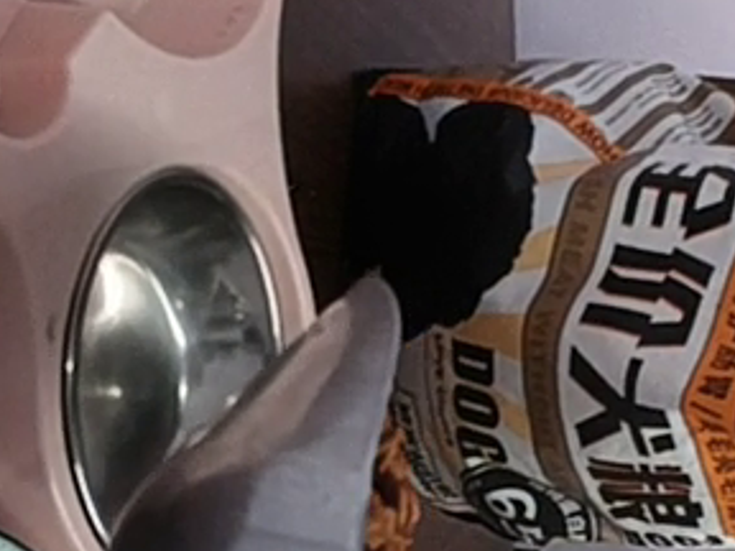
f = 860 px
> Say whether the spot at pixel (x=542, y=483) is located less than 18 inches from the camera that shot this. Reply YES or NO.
YES
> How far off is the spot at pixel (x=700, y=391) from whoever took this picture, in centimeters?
Approximately 26.1 centimeters.
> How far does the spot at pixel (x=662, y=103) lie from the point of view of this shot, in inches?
It's roughly 14.8 inches from the lens.
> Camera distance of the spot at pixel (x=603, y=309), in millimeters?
About 295 millimeters.
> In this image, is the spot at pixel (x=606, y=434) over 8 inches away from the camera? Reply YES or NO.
YES
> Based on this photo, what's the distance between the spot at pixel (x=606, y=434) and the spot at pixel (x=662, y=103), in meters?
Close to 0.167 meters.
